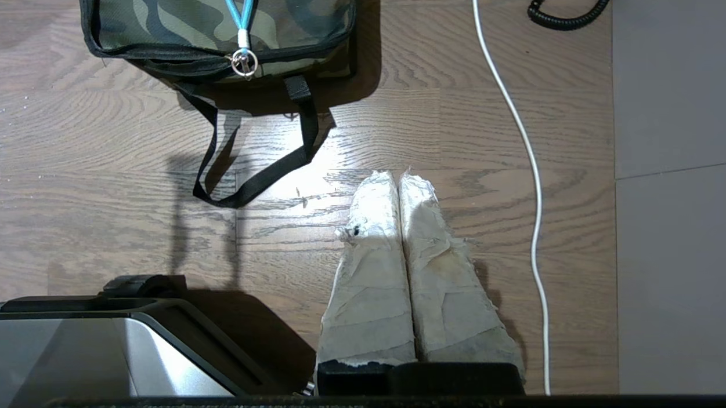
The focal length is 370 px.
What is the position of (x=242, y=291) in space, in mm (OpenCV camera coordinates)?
(-196, 143, 598)

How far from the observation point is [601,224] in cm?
58.4

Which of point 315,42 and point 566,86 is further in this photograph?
point 566,86

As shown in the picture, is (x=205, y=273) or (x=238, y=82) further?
(x=205, y=273)

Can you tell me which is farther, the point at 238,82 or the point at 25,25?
the point at 25,25

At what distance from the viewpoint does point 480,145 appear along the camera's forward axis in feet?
1.940

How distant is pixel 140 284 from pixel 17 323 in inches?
6.00

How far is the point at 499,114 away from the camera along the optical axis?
59.2 centimetres

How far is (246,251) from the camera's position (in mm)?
599

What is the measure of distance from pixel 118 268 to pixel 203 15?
42.7 cm

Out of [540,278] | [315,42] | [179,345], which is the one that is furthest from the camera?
[540,278]

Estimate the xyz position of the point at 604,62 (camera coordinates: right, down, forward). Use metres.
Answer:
(0.389, -0.229, 0.592)

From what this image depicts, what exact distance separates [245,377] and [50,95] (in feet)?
1.906

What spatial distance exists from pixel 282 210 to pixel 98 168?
31.6cm

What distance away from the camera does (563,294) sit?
58.3 cm

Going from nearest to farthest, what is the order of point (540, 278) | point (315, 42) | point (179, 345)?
point (179, 345)
point (315, 42)
point (540, 278)

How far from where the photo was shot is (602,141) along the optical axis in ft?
1.926

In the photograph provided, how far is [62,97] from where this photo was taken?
613 millimetres

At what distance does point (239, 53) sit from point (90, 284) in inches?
18.34

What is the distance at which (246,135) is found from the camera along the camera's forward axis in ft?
1.977

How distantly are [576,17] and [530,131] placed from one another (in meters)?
0.203

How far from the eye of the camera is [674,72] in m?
0.469

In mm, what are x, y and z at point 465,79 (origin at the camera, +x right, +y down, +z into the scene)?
(164, -201, 595)
